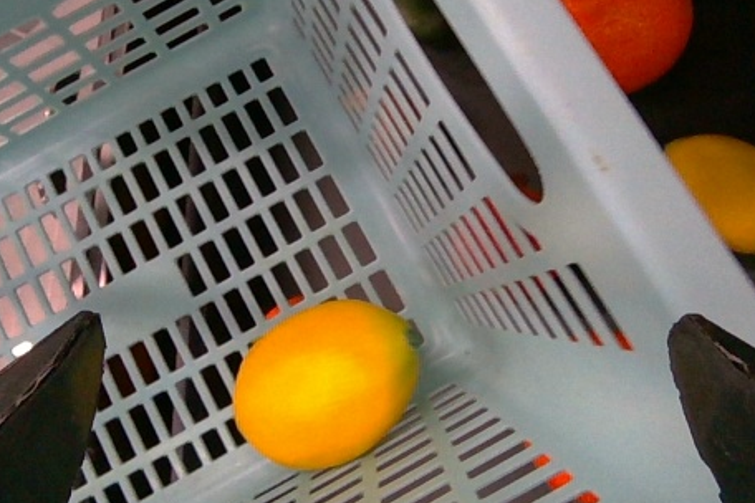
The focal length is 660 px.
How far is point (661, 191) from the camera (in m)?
0.139
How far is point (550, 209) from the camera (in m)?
0.167
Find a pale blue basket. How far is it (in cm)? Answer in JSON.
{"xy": [131, 2], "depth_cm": 29.4}
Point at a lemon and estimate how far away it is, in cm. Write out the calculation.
Pixel: (325, 383)
Opposite edges: (258, 451), (396, 313)
Apparent size = √((396 − 258)² + (451 − 313)²) = 195 px
Real size ≈ 8.3 cm
Depth = focal length × real size ÷ apparent size = 660 × 8.3 ÷ 195 = 28.1 cm
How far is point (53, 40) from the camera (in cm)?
30.5
